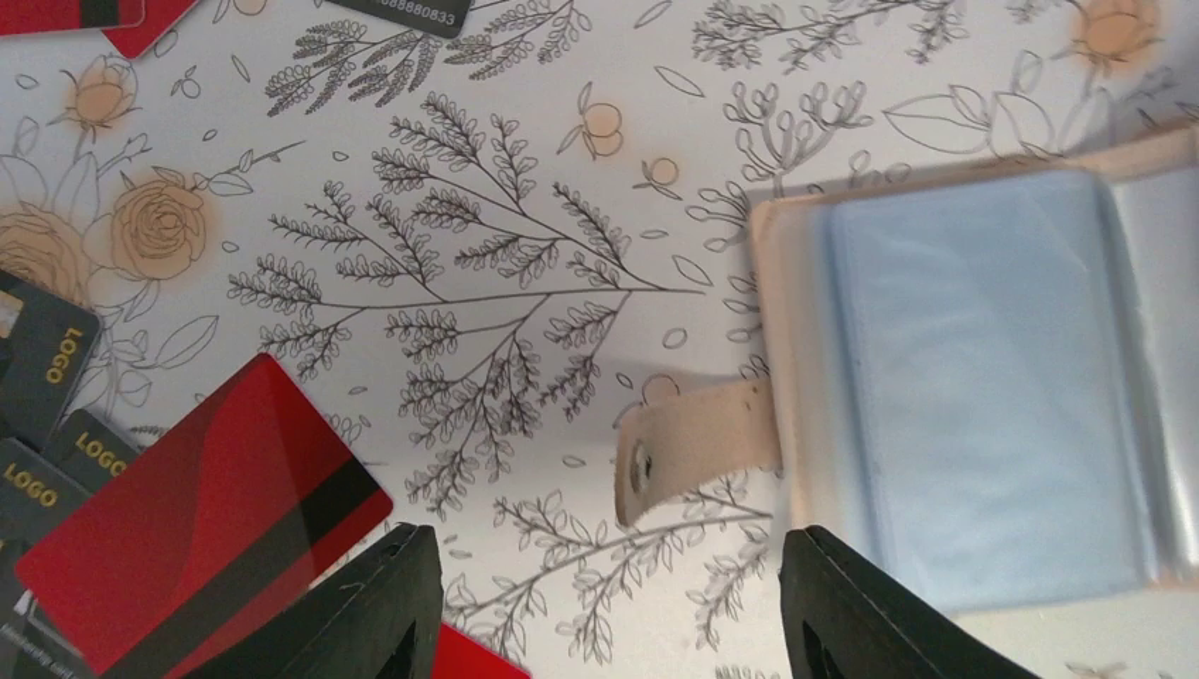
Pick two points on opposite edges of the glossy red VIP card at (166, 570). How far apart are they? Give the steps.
Actual size: about 8.8 cm
Edge pixels: (77, 647), (332, 429)
Size in the image = sqrt((332 - 77)^2 + (647 - 429)^2) = 335 px
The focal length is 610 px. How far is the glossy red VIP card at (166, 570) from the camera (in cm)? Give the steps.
Distance from the camera = focal length * actual size / size in the image = 610 * 8.8 / 335 = 16.0 cm
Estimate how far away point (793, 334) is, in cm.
15.1
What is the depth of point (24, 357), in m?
0.161
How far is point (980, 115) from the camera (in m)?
0.149
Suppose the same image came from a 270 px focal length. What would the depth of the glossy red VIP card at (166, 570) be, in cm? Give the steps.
Distance from the camera = focal length * actual size / size in the image = 270 * 8.8 / 335 = 7.1 cm
